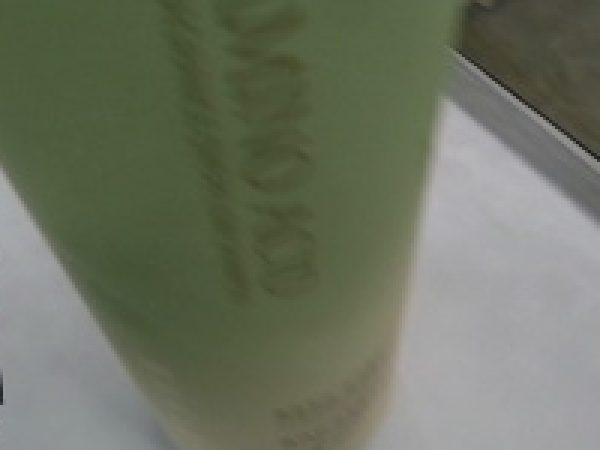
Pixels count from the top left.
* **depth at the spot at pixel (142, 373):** 14 cm
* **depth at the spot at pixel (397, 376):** 21 cm
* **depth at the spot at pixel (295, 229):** 9 cm
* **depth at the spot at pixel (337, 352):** 13 cm
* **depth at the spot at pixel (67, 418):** 21 cm
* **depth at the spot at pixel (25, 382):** 21 cm
